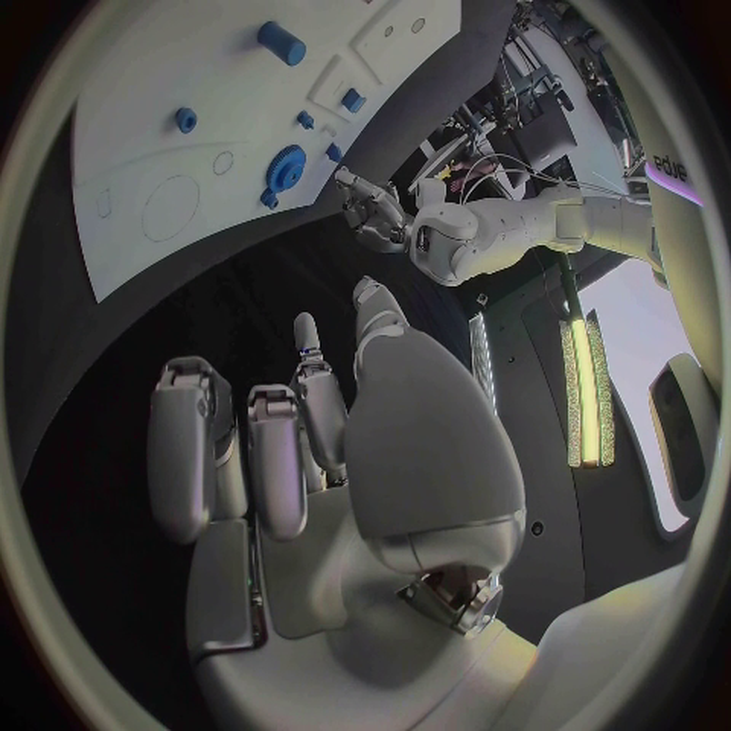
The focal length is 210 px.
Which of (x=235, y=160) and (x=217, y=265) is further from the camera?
(x=217, y=265)

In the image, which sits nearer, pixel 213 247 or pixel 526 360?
pixel 213 247

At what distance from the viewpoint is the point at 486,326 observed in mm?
2243

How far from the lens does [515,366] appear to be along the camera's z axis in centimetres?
164.6

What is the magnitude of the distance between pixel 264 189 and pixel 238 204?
0.141ft

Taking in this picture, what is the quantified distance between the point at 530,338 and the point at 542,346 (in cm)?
17.3

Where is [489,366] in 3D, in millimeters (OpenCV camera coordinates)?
(1356, 8, 1896)

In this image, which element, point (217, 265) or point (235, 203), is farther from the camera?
point (217, 265)

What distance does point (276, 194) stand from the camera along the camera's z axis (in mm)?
265

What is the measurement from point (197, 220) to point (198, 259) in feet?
0.274

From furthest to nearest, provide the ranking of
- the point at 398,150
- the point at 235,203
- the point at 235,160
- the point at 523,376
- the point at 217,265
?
1. the point at 523,376
2. the point at 398,150
3. the point at 217,265
4. the point at 235,203
5. the point at 235,160

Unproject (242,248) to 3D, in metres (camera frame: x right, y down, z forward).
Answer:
(-0.216, -0.172, 0.319)

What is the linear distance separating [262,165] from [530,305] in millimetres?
2696

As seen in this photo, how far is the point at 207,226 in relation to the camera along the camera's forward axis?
0.622 ft

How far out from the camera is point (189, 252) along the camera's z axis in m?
0.203

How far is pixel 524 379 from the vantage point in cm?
149.8

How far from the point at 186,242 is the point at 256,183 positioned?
107 mm

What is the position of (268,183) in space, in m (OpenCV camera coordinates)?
(-0.120, -0.192, 0.214)

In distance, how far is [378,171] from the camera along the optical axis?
0.522m

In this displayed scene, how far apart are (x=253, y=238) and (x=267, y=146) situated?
0.183 metres

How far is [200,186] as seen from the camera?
13.7 cm

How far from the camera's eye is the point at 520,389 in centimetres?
149.3

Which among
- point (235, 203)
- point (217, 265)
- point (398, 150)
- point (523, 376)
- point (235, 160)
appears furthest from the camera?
point (523, 376)
